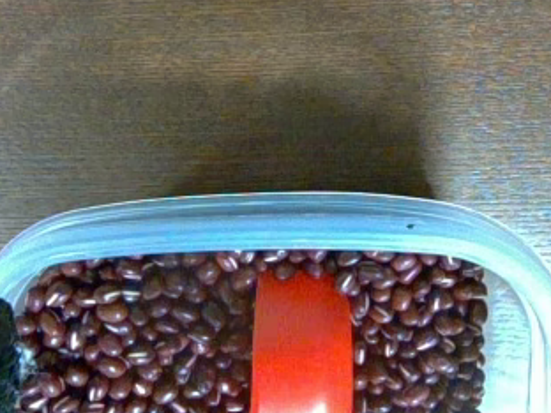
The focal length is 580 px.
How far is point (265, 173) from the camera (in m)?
0.213
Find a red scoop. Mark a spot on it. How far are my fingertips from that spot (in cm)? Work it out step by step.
Where the fingertips would meet: pixel (299, 333), depth ≈ 9.5 cm
Red scoop: pixel (302, 327), depth ≈ 16.2 cm
Ahead = object depth − fingertip depth = 16.2 − 9.5 = 6.7 cm
Right of the fingertips ≈ 0.1 cm
Down from the fingertips ≈ 2.3 cm
Straight-line distance = √(ahead² + right² + down²) = √(6.7² + 0.1² + 2.3²) = 7.1 cm
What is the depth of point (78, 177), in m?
0.217
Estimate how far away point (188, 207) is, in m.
0.146
